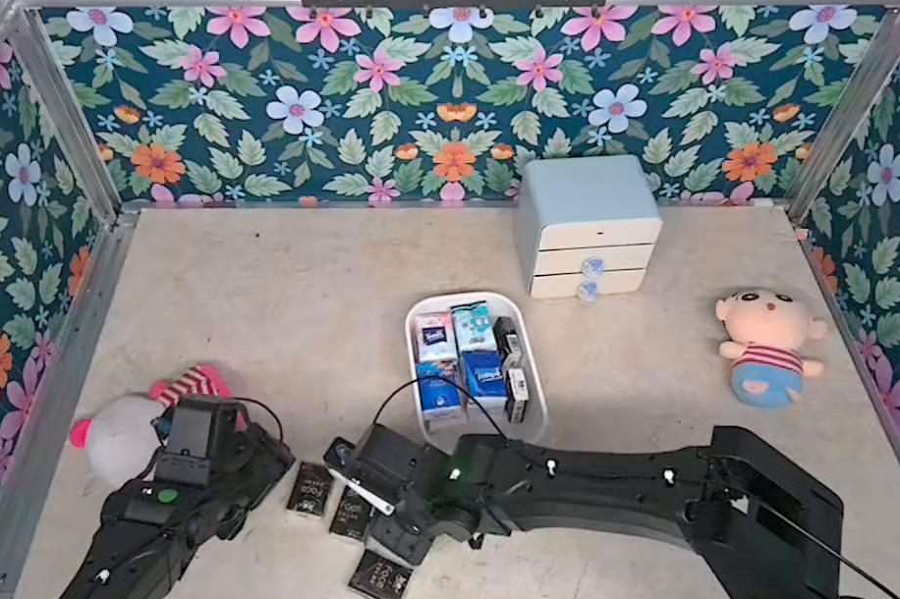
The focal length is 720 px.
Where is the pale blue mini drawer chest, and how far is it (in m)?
(588, 230), 0.994 m
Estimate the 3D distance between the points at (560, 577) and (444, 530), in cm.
29.5
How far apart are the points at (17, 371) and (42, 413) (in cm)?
7.1
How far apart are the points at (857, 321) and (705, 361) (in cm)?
28.3
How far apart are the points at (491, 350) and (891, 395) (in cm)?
58.8
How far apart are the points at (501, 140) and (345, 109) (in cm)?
25.4
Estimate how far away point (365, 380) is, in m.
1.015
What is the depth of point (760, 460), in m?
0.506
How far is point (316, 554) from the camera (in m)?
0.869
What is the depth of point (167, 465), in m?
0.656
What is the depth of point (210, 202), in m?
1.258
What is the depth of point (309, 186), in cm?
123.4
